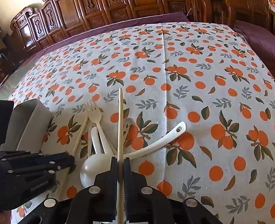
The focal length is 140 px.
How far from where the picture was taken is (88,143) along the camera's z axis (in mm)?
228

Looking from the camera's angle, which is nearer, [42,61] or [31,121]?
[31,121]

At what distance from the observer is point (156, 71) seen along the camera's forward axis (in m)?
0.308

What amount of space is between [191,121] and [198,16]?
30.60 inches

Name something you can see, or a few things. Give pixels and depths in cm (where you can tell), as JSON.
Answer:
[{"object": "purple-cushioned bench", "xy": [267, 44]}, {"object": "orange-print cloth", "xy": [214, 109], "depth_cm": 21.9}]

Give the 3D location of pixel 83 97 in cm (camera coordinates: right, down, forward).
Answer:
(-12.2, -3.5, 30.9)

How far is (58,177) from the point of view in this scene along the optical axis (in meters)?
0.195

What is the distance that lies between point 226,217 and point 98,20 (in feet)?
4.712

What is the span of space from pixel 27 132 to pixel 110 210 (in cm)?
25.1

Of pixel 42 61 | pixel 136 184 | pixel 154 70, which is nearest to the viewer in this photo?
pixel 136 184

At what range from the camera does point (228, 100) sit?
0.735 feet

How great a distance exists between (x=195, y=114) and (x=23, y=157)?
0.269 metres

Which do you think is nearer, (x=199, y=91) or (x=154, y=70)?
(x=199, y=91)

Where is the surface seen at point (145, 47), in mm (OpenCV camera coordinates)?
(28, -190, 393)

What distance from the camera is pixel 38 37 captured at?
1221 millimetres

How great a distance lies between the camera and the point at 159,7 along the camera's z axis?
3.063ft

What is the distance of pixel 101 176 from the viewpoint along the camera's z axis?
0.296 feet

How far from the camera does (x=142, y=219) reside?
61 millimetres
